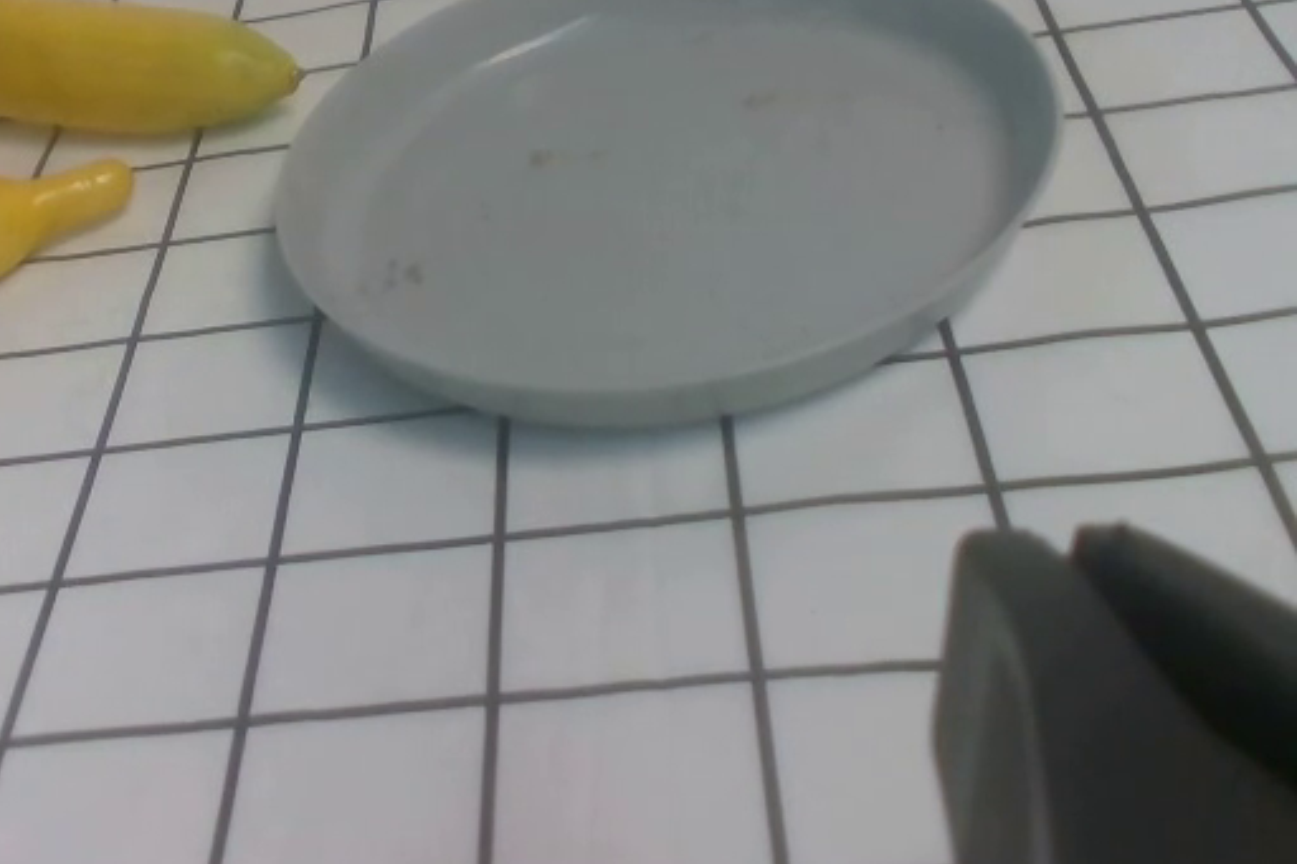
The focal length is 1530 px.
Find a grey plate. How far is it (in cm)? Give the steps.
Position in the image: (687, 183)
Opposite edges: (276, 236), (1057, 132)
Size in the image = √((1057 - 276)² + (236 - 132)²) = 788 px
Actual size ≈ 18.4 cm
Distance from the camera = focal length · actual size / size in the image = 1530 · 18.4 / 788 = 35.7 cm
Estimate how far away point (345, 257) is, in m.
0.391
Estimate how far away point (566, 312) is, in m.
0.359
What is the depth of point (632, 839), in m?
0.258
